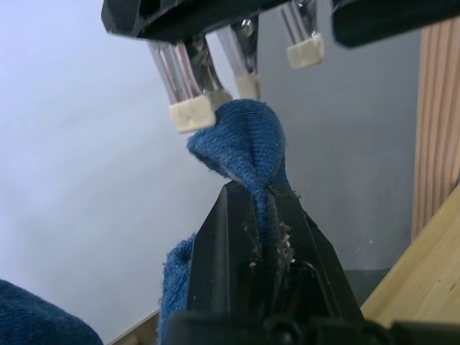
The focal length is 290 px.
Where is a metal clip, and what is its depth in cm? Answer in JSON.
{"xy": [195, 91], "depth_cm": 10.1}
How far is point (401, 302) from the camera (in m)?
0.243
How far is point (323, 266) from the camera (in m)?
0.064
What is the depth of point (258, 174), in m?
0.087
